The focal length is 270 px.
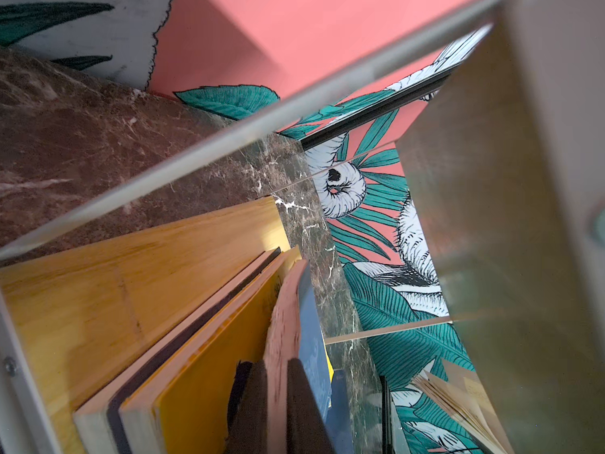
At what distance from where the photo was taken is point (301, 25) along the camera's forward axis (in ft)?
0.95

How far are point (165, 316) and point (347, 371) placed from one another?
0.50m

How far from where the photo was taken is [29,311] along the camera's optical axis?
0.10 metres

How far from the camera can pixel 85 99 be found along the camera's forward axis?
181mm

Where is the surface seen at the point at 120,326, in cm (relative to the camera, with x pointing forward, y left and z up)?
(12.9, 9.1, -4.6)

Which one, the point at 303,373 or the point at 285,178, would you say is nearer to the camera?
the point at 303,373

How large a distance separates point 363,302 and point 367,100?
547mm

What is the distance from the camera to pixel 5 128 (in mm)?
132

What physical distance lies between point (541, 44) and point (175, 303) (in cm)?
18.1

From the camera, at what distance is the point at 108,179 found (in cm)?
18.3

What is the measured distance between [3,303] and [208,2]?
0.23 m

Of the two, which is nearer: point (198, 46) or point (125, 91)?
point (125, 91)

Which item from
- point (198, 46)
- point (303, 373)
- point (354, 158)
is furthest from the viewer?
point (354, 158)

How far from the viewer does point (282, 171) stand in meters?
0.55

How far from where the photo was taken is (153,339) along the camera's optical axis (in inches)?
5.63

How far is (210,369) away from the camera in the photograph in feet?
0.40

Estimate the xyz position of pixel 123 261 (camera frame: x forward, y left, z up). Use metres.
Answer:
(0.139, 0.098, -0.017)

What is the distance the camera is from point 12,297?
3.69 inches

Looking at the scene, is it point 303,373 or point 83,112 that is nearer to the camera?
point 303,373

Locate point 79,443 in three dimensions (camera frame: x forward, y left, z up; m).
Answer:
(0.103, 0.090, -0.082)

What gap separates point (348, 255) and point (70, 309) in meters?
0.79

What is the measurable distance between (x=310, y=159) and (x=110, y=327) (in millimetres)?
761

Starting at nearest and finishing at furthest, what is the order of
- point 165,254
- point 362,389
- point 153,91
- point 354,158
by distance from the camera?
point 165,254 < point 153,91 < point 362,389 < point 354,158
